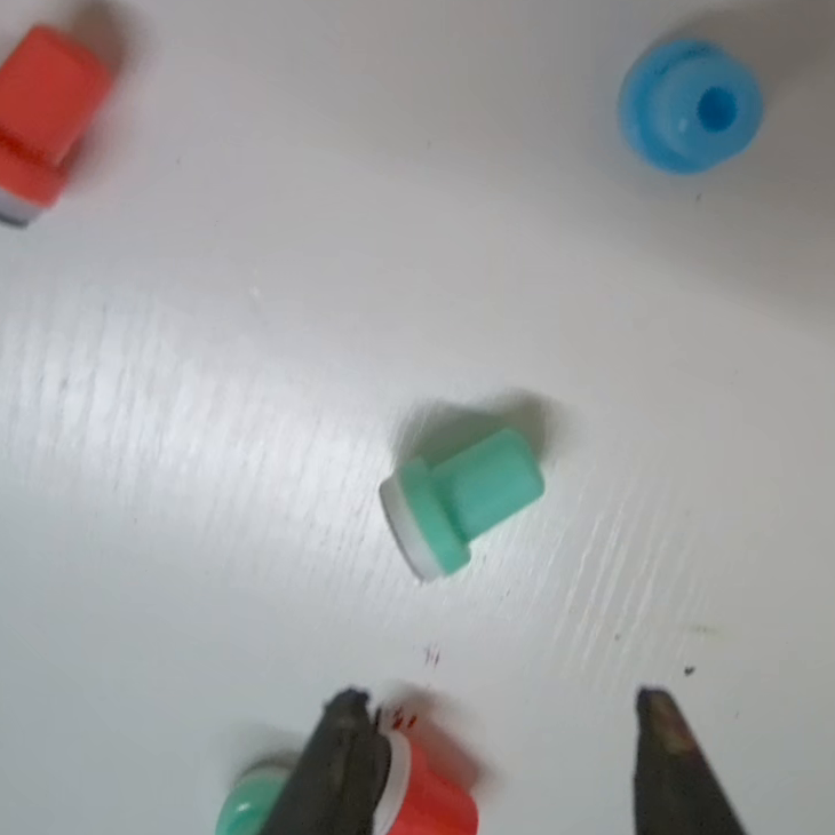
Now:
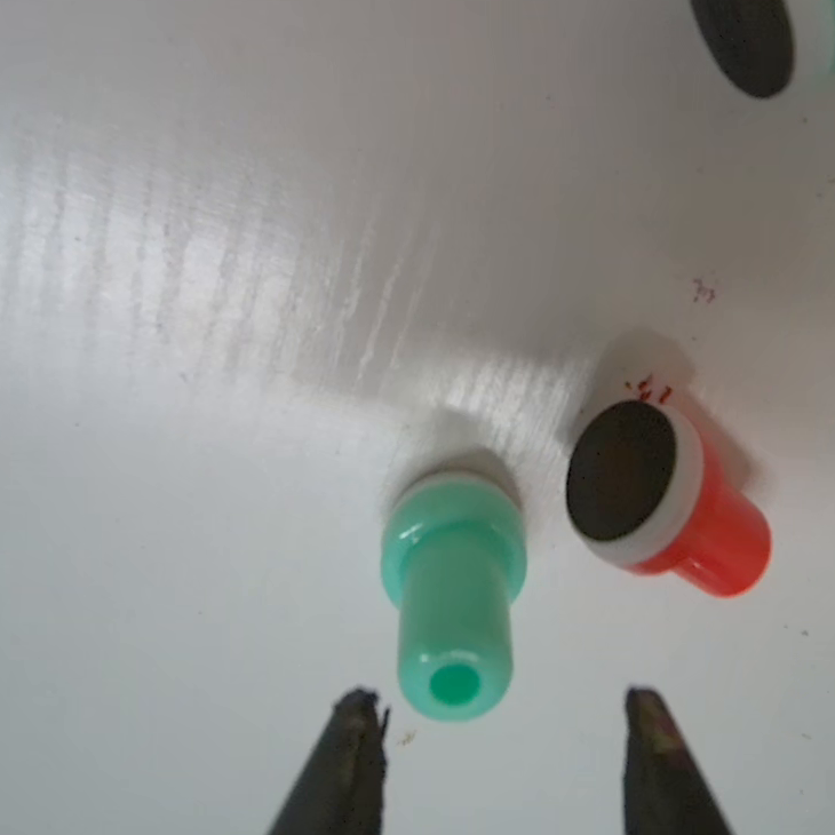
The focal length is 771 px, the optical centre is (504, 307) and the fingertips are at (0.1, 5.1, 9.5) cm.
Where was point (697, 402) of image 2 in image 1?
[433, 728]
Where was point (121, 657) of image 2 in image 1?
out of view
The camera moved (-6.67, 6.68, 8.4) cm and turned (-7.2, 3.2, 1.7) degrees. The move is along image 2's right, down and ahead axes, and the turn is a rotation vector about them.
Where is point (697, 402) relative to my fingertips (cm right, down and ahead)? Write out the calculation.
In image 1: (433, 728)
Lens distortion: small
Corrected for the turn = (433, 728) rotated by (7.2, -3.2, -1.7) degrees = (405, 614)
Disparity in x = 405 − 697 = -292 px
Pixels from centre = 405 − 504 = -99 px
Depth = (focal length × move right − pixels from centre × move ahead) / disparity = (771 × (-6.67) − (-99) × 8.4) / (-292) = (-5142.57 − (-831.6)) / (-292) = -4310.97 / (-292) = 14.8 cm
Right of the camera = (x − centre x) × depth / focal length = (697 − 504) × 14.8 / 771 = 3.7 cm
Down from the camera = (y − centre y) × depth / focal length = (402 − 307) × 14.8 / 771 = 1.8 cm
From the fingertips = (right, down, depth) − fingertips = (3.7, 1.8, 14.8) − (0.1, 5.1, 9.5) = (3.6, -3.3, 5.3) cm
Between the fingers? no
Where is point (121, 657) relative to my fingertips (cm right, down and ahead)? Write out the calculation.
In image 1: out of view, so can't triangulate
Estimated depth ≈ 15.2 cm
Right of the camera ≈ -7.6 cm
Down from the camera ≈ 6.5 cm
From the fingertips = (right, down, depth) − fingertips = (-7.6, 6.5, 15.2) − (0.1, 5.1, 9.5) = (-7.7, 1.4, 5.7) cm
Between the fingers? no
